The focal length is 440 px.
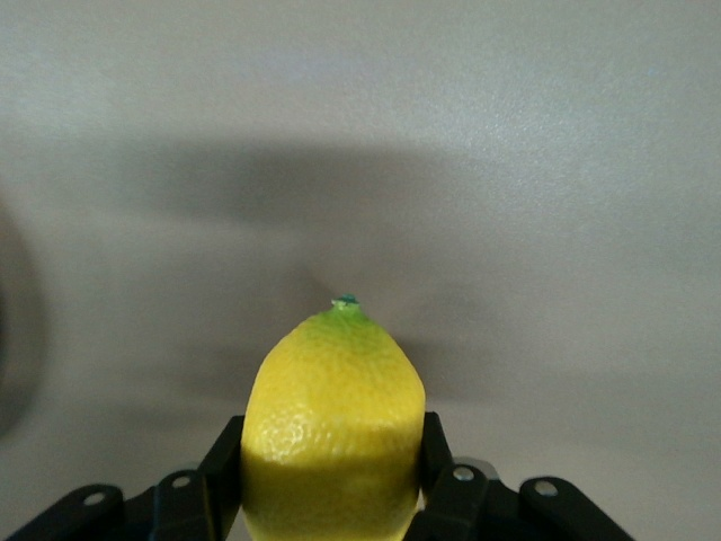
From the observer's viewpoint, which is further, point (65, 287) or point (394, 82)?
point (65, 287)

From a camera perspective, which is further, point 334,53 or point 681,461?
point 681,461

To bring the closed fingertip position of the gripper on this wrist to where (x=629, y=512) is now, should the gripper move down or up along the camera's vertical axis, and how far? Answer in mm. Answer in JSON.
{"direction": "down", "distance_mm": 58}

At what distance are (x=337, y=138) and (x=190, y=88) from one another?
0.214ft

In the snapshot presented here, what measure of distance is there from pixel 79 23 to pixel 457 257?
0.19 meters

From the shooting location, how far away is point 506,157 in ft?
0.58

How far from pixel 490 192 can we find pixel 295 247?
3.42 inches

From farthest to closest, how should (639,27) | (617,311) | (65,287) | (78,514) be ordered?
(65,287), (617,311), (639,27), (78,514)

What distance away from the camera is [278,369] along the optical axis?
127mm

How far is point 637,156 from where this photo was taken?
0.17m

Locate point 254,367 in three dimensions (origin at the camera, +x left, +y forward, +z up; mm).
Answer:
(53, 211, -46)

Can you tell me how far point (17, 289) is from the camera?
8.38 inches

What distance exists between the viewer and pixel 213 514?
11.2 cm

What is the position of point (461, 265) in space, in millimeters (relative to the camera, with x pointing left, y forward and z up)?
(-43, 189, 3)

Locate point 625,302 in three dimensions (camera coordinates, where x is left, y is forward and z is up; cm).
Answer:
(-11.3, 18.7, -1.3)

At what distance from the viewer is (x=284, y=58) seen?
0.18 m

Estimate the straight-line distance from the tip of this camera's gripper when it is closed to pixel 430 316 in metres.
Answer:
0.07

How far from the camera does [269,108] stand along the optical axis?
181 mm

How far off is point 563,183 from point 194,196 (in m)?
0.16

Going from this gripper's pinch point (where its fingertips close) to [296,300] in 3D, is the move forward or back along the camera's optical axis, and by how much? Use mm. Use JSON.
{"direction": "forward", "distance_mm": 37}

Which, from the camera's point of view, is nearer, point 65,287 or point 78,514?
point 78,514

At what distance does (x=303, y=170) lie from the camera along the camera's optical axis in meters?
0.19

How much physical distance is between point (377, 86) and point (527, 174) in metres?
0.07

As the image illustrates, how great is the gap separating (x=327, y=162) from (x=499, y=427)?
0.480ft

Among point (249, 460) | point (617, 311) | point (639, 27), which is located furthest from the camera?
point (617, 311)

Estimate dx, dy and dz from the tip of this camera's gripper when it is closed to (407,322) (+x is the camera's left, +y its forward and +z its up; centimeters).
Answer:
(-3.1, 3.4, 3.7)

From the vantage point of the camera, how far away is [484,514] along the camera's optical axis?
0.335 feet
